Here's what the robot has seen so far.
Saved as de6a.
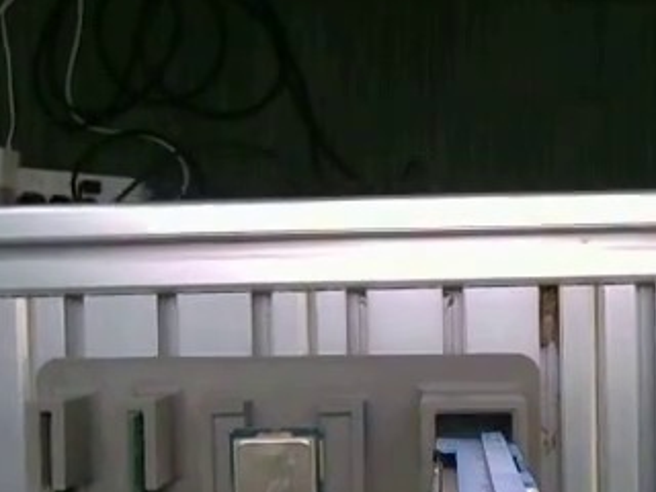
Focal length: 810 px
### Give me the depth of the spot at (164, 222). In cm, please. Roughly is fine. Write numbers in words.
Thirty-five centimetres.

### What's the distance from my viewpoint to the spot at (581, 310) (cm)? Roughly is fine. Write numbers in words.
Thirty-three centimetres.

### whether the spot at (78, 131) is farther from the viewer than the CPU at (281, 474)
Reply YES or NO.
YES.

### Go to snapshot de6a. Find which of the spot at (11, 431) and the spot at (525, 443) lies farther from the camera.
The spot at (11, 431).

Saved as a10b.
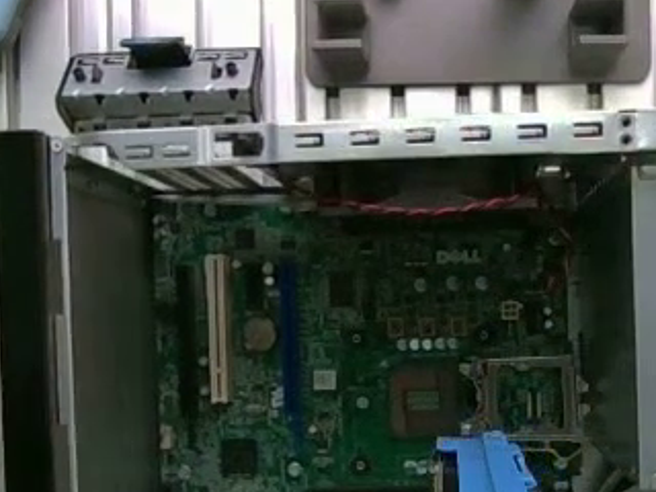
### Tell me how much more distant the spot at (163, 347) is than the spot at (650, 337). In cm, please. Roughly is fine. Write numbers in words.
Seventeen centimetres.

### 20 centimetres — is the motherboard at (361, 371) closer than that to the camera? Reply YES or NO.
NO.

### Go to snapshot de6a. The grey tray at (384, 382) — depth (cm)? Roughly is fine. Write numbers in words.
Thirty-three centimetres.

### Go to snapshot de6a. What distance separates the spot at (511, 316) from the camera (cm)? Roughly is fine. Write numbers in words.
Thirty-three centimetres.

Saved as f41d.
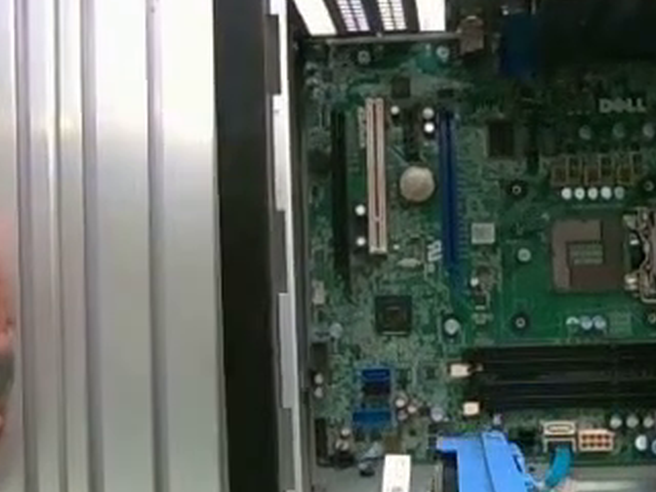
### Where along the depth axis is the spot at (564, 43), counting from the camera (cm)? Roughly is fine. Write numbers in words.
Thirty-eight centimetres.

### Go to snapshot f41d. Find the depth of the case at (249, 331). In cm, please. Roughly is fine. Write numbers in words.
Thirty-one centimetres.

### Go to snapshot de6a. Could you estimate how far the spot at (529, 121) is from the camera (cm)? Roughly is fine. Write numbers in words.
One hundred fifteen centimetres.

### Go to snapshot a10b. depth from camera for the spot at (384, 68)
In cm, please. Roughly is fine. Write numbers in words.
Fifty centimetres.

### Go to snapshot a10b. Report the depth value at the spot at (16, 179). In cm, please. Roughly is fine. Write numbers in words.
Thirty-five centimetres.

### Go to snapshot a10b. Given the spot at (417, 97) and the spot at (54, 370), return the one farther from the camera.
The spot at (417, 97).

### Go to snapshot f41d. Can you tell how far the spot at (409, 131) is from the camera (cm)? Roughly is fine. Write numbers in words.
Forty-six centimetres.

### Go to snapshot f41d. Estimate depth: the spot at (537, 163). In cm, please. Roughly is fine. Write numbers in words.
Forty-five centimetres.

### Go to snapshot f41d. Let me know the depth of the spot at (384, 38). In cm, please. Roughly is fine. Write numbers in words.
Forty-six centimetres.

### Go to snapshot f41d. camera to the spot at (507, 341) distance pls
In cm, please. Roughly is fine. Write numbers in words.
Forty-five centimetres.

